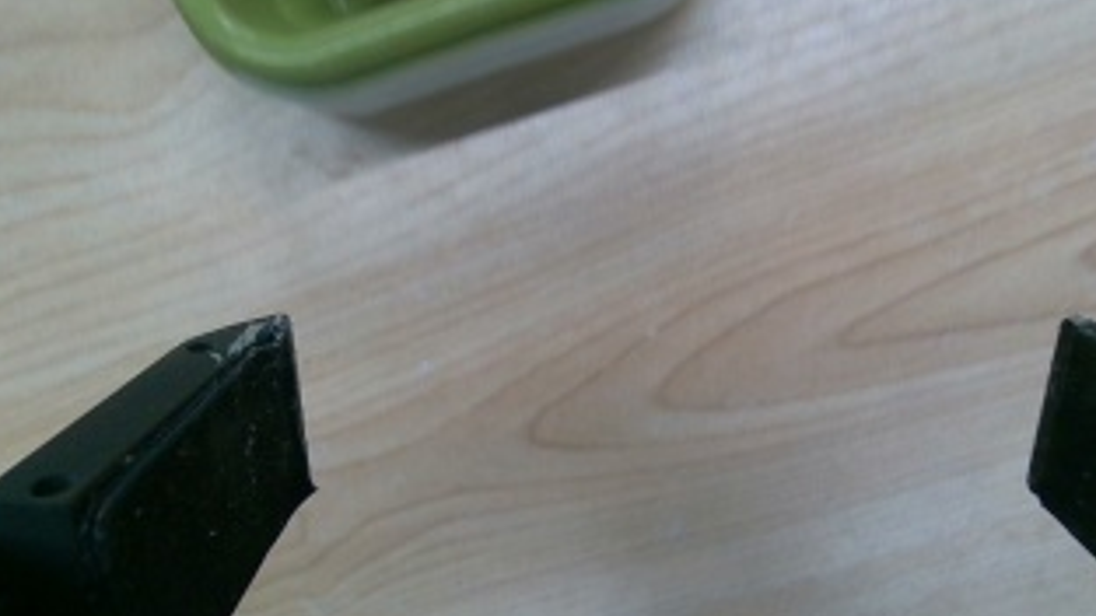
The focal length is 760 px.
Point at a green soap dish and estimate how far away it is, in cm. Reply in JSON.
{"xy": [337, 47], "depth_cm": 11.7}
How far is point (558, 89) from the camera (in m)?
0.153
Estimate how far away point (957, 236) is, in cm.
15.1
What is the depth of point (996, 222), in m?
0.151
